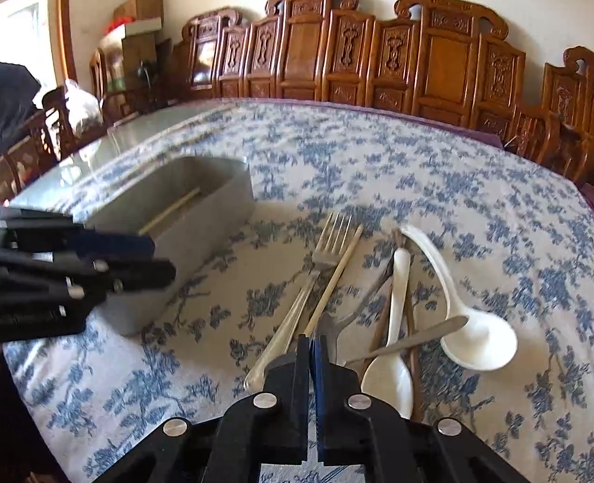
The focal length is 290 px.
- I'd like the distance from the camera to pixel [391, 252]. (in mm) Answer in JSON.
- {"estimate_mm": 256}
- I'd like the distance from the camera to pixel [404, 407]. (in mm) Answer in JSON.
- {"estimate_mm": 141}
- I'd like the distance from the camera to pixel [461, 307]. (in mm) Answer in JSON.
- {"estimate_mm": 195}
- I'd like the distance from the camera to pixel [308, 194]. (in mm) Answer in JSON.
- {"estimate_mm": 342}
